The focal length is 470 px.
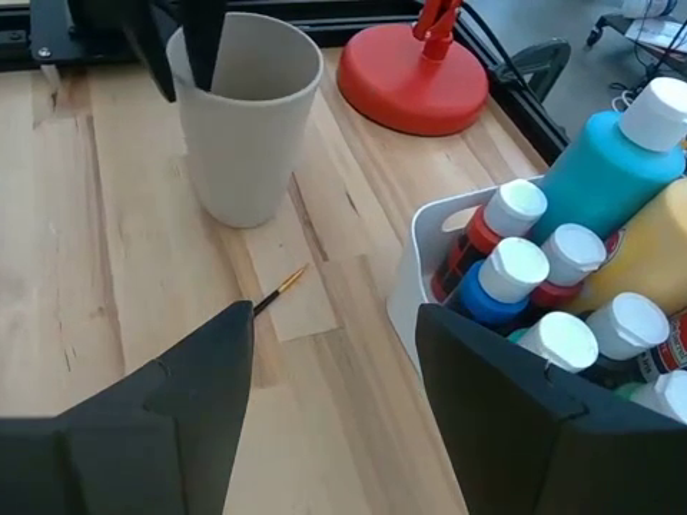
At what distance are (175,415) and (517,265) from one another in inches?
7.95

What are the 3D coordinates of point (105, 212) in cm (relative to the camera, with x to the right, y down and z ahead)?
(-17.2, -3.3, 31.9)

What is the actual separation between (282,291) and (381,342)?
0.242 feet

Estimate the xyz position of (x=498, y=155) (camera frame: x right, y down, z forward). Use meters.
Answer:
(0.142, -0.094, 0.442)

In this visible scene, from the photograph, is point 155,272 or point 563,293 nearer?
point 563,293

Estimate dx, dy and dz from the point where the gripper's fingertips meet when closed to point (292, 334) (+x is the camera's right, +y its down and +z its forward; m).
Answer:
(-0.033, 0.030, 0.187)

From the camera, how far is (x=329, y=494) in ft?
0.814

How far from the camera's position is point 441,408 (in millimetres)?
95

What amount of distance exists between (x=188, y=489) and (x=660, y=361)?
0.798 ft

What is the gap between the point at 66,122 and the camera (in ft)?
1.179

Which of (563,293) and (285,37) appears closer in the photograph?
(563,293)

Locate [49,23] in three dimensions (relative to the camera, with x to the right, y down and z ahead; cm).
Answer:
(-26.0, -20.7, 38.4)

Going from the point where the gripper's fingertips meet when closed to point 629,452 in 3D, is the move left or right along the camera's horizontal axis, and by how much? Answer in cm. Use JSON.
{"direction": "right", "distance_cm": 2.9}

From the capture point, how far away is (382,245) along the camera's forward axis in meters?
0.353

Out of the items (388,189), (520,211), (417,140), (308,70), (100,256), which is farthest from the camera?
(417,140)

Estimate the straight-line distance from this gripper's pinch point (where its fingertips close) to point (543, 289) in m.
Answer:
0.178

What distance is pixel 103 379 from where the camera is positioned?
0.835 feet

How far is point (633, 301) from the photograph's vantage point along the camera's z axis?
0.230 m

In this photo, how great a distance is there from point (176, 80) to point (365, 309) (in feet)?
0.602

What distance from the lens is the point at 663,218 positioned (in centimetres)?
22.3

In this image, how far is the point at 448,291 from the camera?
12.35 inches

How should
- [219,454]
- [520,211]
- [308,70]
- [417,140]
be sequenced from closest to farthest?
[219,454]
[520,211]
[308,70]
[417,140]

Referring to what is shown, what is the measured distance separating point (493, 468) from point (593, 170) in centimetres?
20.9

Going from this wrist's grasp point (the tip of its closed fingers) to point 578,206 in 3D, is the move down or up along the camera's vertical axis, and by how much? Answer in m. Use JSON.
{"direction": "up", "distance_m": 0.046}

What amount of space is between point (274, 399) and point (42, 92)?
32.9 cm

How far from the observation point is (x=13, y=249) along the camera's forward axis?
0.942 ft
